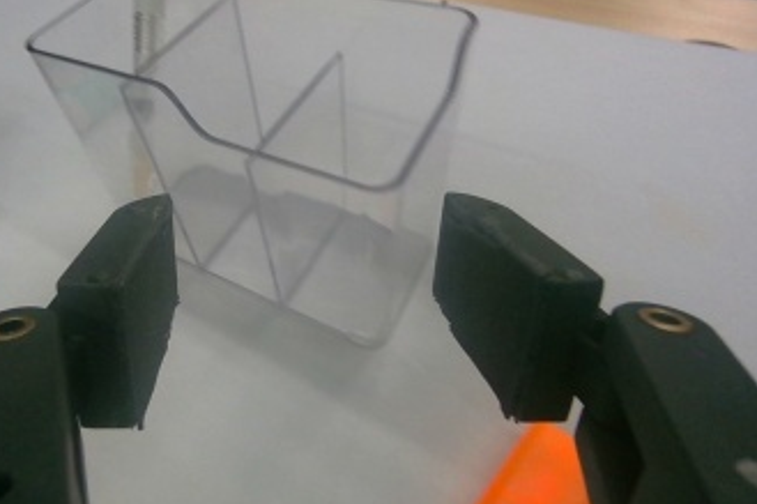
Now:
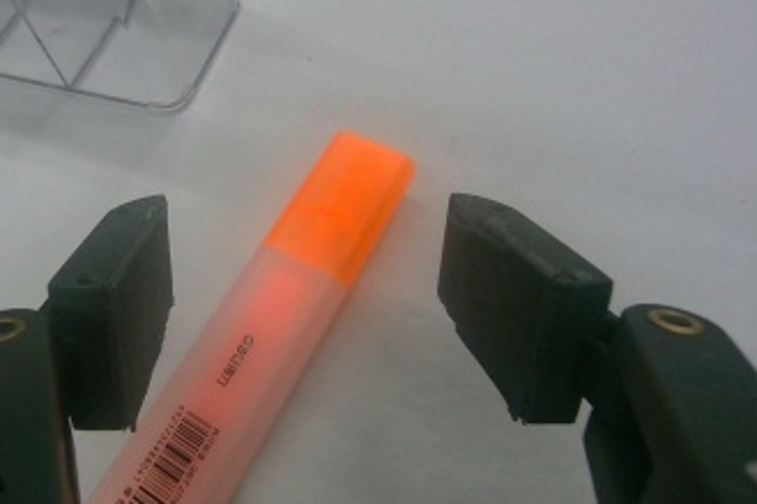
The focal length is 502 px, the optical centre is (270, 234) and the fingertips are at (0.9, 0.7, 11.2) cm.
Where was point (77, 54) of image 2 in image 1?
[291, 270]
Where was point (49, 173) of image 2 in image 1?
[261, 386]
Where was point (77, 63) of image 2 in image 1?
[290, 279]
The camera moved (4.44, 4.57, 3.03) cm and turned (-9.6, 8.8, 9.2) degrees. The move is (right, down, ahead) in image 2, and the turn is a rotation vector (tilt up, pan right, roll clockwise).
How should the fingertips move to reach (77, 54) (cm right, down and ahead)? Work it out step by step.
Same point in image 1: (291, 270)
Lens distortion: small
With the camera's turn undone = (291, 270) rotated by (9.6, -8.8, -9.2) degrees = (213, 188)
Disparity in x = 213 - 77 = 136 px
Pixels from centre = 213 - 270 = -57 px
Depth = (focal length * move right - pixels from centre * move ahead) / disparity = (502 * 4.44 - (-57) * 3.03) / 136 = (2228.88 - (-172.71)) / 136 = 2401.59 / 136 = 17.7 cm
Right of the camera = (x - centre x) * depth / focal length = (77 - 270) * 17.7 / 502 = -6.8 cm
Down from the camera = (y - centre y) * depth / focal length = (54 - 234) * 17.7 / 502 = -6.3 cm
From the fingertips = (right, down, depth) - fingertips = (-6.8, -6.3, 17.7) - (0.9, 0.7, 11.2) = (-7.7, -7.0, 6.5) cm
If I closed now, would that point be between the fingertips? no
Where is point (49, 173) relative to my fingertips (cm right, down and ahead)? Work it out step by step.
Same point in image 1: (261, 386)
Lens distortion: small
With the camera's turn undone = (261, 386) rotated by (9.6, -8.8, -9.2) degrees = (202, 305)
Disparity in x = 202 - 49 = 153 px
Pixels from centre = 202 - 270 = -68 px
Depth = (focal length * move right - pixels from centre * move ahead) / disparity = (502 * 4.44 - (-68) * 3.03) / 153 = (2228.88 - (-206.04)) / 153 = 2434.92 / 153 = 15.9 cm
Right of the camera = (x - centre x) * depth / focal length = (49 - 270) * 15.9 / 502 = -7.0 cm
Down from the camera = (y - centre y) * depth / focal length = (173 - 234) * 15.9 / 502 = -1.9 cm
From the fingertips = (right, down, depth) - fingertips = (-7.0, -1.9, 15.9) - (0.9, 0.7, 11.2) = (-7.9, -2.6, 4.7) cm
If I closed now, would that point be between the fingertips? no
